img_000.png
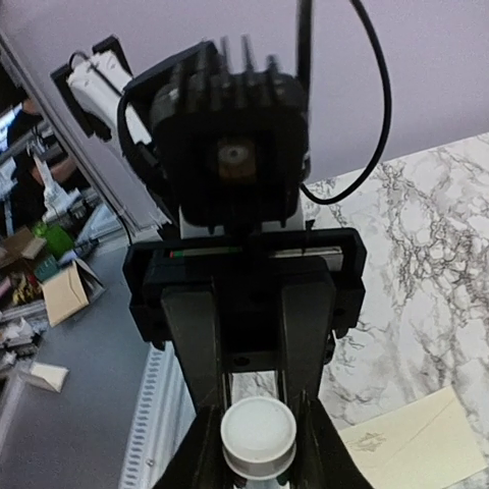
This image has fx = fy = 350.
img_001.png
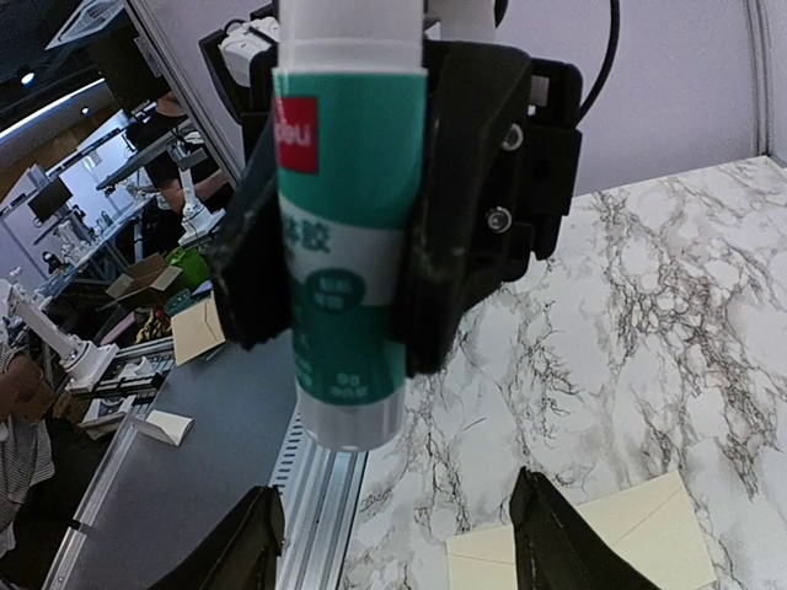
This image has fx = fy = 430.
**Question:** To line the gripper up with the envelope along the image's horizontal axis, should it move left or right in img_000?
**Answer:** right

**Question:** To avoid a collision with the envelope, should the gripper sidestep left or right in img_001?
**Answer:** left

